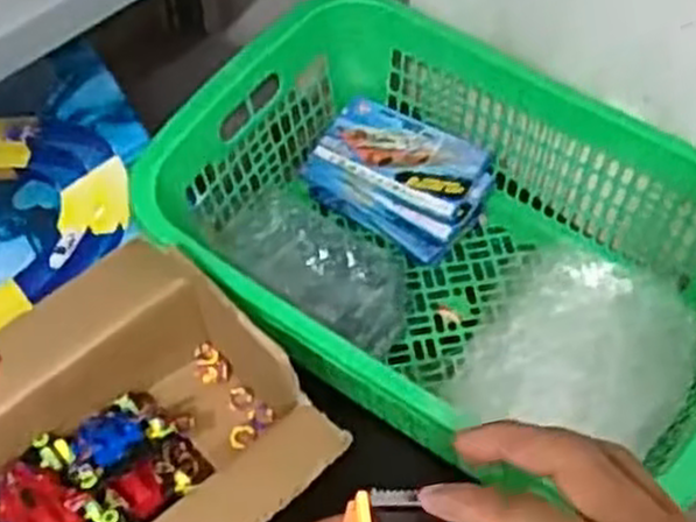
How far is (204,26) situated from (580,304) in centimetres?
76.9

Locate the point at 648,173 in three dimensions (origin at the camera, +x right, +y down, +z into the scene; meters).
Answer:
(0.296, -0.087, 0.905)

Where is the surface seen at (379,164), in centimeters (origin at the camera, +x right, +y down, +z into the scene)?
(3.4, -10.2, 98.9)

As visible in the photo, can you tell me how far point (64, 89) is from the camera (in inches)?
37.96

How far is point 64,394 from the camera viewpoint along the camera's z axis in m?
0.856

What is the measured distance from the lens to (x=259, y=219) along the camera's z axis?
94.5 cm

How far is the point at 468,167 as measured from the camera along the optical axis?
978 millimetres

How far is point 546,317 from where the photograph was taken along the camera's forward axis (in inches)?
36.14

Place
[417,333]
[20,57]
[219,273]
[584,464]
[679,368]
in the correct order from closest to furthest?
[584,464]
[20,57]
[219,273]
[679,368]
[417,333]

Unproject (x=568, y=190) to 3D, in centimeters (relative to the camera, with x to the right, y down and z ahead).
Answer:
(24.2, -7.7, 101.4)

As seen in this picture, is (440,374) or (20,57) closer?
(20,57)

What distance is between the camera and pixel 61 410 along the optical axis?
0.854 meters

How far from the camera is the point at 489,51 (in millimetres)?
924

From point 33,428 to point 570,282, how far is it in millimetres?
528

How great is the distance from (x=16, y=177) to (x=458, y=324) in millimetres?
469

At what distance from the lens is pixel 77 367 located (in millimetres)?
862

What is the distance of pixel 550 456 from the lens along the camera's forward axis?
13.54 inches

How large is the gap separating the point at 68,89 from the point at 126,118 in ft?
0.211

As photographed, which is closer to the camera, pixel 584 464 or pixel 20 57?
pixel 584 464

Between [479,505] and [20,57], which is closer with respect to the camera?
[479,505]

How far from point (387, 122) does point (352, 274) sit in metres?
0.204

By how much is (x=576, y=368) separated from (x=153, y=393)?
1.324 feet

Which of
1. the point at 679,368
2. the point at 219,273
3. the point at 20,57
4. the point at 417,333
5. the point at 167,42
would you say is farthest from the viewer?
the point at 167,42
